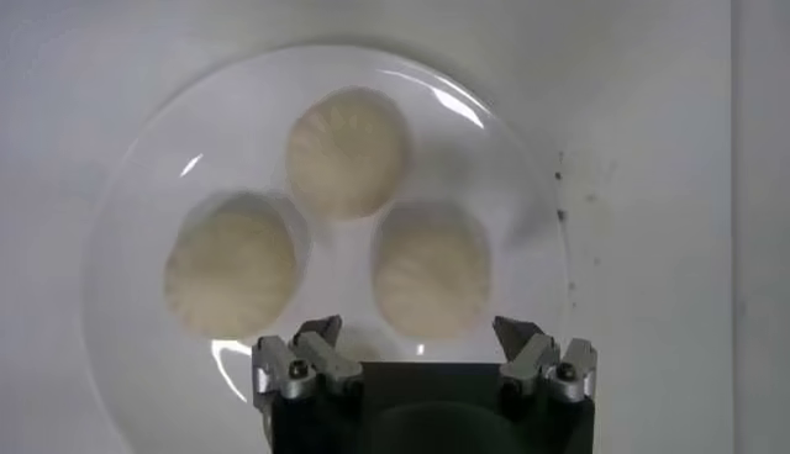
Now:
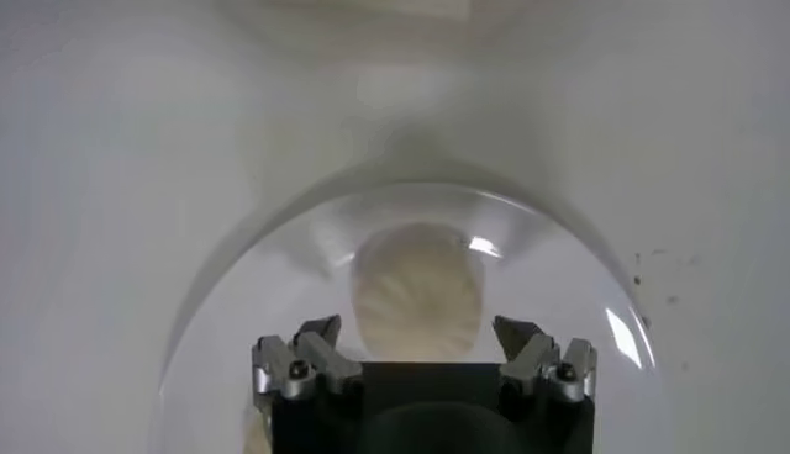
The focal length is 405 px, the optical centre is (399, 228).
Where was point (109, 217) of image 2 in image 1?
[57, 61]
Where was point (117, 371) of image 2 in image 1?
[52, 202]
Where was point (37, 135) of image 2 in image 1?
out of view
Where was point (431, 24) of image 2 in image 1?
out of view
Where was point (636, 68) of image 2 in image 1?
out of view
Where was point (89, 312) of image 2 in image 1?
[31, 145]
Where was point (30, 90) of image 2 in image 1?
out of view
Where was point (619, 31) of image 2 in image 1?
out of view
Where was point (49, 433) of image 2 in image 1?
out of view
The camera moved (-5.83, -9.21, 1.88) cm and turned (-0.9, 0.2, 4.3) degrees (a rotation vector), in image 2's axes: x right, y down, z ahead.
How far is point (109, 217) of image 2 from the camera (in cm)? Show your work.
Same point in image 1: (57, 61)
Lens distortion: small
With the camera's turn undone = (57, 61) rotated by (0.9, -0.2, -4.3) degrees = (41, 79)
Parallax in y = 79 - 217 = -138 px
Pixels from centre = 79 - 228 = -149 px
Depth = (focal length * move down - pixels from centre * move ahead) / parallax = (405 * (-9.21) - (-149) * 1.88) / (-138) = (-3730.05 - (-280.12)) / (-138) = -3449.93 / (-138) = 25.0 cm
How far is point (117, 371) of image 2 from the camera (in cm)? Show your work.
Same point in image 1: (52, 202)
Lens distortion: small
With the camera's turn undone = (52, 202) rotated by (0.9, -0.2, -4.3) degrees = (48, 222)
Parallax in y = 222 - 371 = -149 px
Pixels from centre = 222 - 228 = -6 px
Depth = (focal length * move down - pixels from centre * move ahead) / parallax = (405 * (-9.21) - (-6) * 1.88) / (-149) = (-3730.05 - (-11.28)) / (-149) = -3718.77 / (-149) = 25.0 cm
